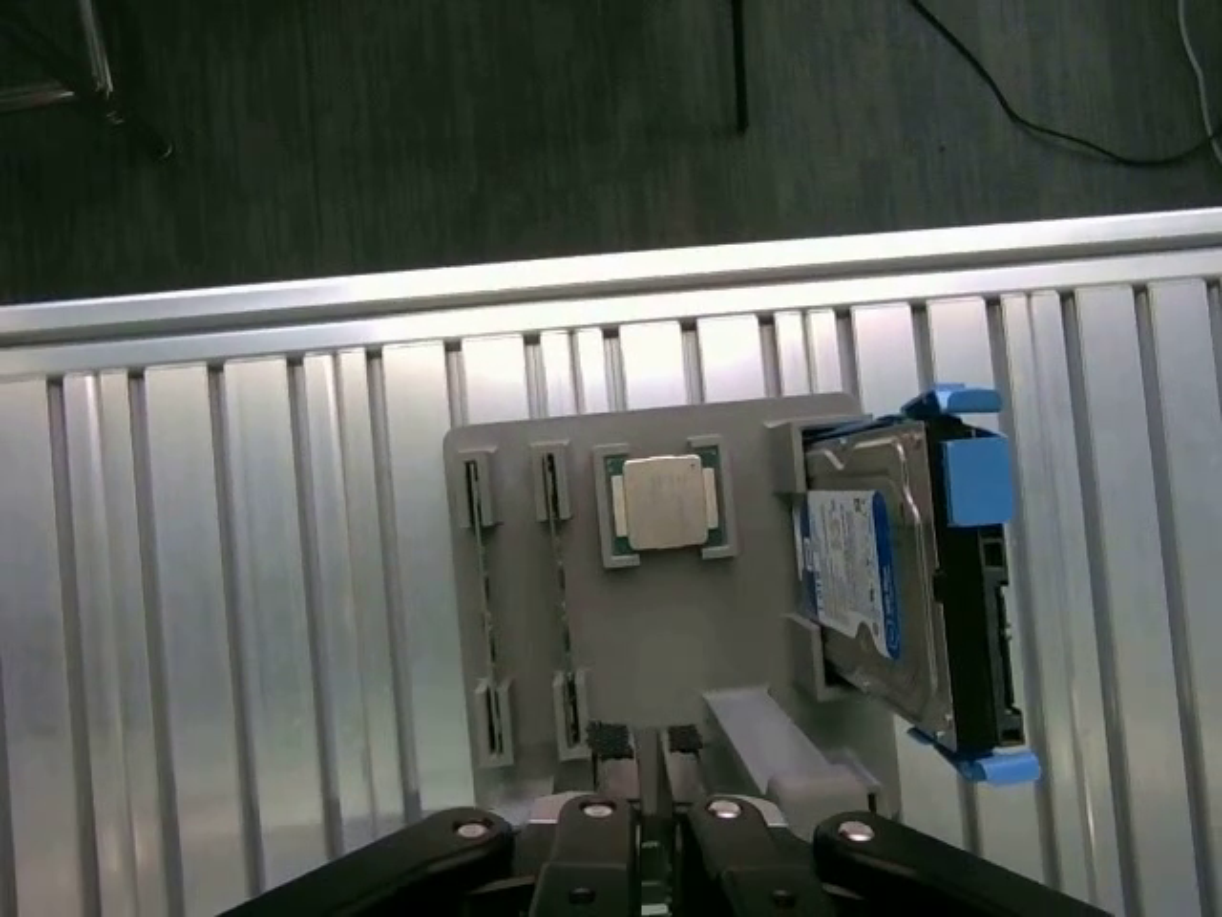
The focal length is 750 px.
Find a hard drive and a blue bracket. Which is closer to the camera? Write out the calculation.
Hard drive: pixel (902, 514), depth ≈ 24.4 cm
Blue bracket: pixel (999, 768), depth ≈ 21.4 cm
Comparison: 21.4 < 24.4
Closer: blue bracket
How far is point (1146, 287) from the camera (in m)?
0.394
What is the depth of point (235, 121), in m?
1.224
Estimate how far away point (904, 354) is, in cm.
38.6
